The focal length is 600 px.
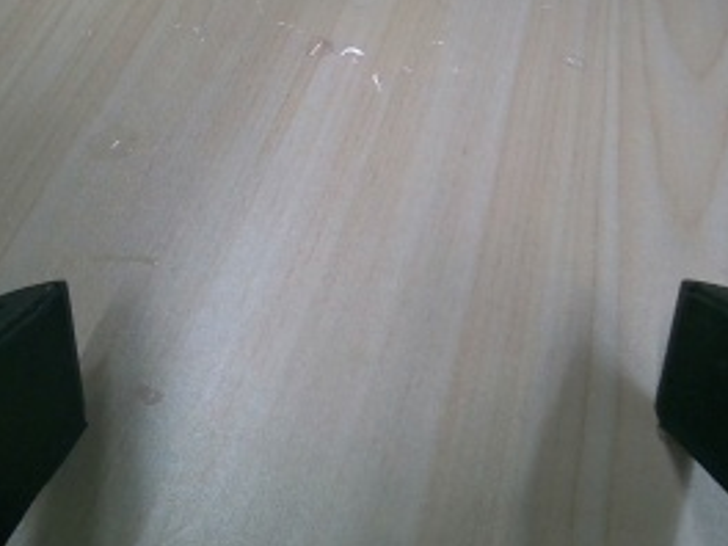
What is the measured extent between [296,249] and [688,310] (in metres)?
0.06

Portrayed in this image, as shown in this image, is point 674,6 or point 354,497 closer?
point 354,497

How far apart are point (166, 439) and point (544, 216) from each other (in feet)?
0.26

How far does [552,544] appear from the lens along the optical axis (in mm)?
92

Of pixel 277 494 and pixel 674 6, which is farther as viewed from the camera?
pixel 674 6

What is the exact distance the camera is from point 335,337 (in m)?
0.10

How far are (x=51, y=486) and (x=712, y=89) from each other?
150 millimetres

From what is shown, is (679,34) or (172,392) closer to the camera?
(172,392)

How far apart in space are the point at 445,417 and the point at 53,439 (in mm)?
58

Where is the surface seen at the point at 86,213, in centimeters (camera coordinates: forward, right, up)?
(10.8, -5.2, 1.1)

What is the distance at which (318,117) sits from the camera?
0.12 metres

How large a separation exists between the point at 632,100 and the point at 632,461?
0.249 feet

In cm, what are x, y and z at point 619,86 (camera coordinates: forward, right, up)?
(13.3, 5.4, 4.0)

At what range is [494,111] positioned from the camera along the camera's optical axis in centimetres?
12.8

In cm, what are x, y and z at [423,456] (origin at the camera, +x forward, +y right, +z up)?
(9.5, 0.9, -2.9)

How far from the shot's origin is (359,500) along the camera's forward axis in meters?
0.09

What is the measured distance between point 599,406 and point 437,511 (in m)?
0.03

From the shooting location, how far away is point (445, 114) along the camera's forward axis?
12.6 cm

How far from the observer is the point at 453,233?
0.373ft

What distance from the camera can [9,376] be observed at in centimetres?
6.7

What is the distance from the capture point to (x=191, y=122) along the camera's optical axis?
12.0cm
